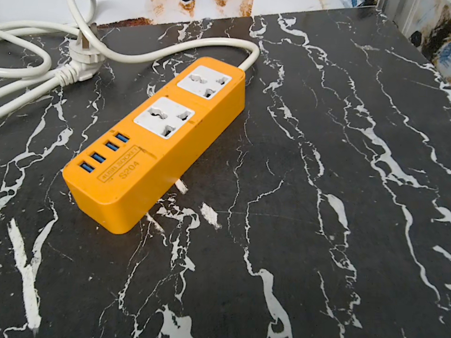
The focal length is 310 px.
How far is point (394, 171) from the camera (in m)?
0.234
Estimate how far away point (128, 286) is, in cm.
18.5
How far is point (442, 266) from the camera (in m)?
0.186
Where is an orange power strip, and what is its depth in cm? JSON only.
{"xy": [127, 169], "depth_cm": 20.1}
